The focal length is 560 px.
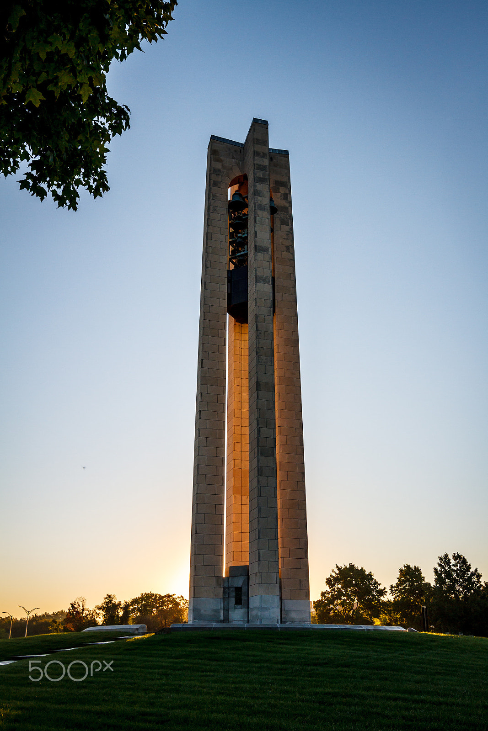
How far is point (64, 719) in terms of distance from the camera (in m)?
8.63

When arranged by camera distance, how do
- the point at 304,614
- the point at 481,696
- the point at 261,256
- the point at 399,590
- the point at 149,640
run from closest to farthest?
the point at 481,696, the point at 149,640, the point at 304,614, the point at 261,256, the point at 399,590

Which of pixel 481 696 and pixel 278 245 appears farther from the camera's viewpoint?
pixel 278 245

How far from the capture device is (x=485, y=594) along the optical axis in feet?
199

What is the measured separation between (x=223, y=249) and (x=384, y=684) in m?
27.3

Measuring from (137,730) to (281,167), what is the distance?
35.3 m

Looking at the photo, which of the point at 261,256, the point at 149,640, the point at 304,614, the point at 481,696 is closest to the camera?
the point at 481,696

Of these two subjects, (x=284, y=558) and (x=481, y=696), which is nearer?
(x=481, y=696)

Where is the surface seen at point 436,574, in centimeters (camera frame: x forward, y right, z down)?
(6675, 2287, 2491)

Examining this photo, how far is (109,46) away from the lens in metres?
8.96

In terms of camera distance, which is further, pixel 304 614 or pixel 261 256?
pixel 261 256

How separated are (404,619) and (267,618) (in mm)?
59248

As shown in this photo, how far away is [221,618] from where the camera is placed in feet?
89.6

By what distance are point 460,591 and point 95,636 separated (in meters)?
52.9

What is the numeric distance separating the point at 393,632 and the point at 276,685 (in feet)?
40.5

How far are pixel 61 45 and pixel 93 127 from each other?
2.83 metres

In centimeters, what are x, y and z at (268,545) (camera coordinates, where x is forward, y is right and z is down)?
(2702, 117, 867)

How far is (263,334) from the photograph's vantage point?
31.3m

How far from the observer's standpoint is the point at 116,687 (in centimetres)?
1117

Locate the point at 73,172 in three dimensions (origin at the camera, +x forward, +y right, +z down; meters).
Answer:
(11.09, -3.36, -3.82)

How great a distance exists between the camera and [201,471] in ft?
97.7

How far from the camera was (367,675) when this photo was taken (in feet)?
41.0

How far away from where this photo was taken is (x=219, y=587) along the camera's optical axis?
92.2ft
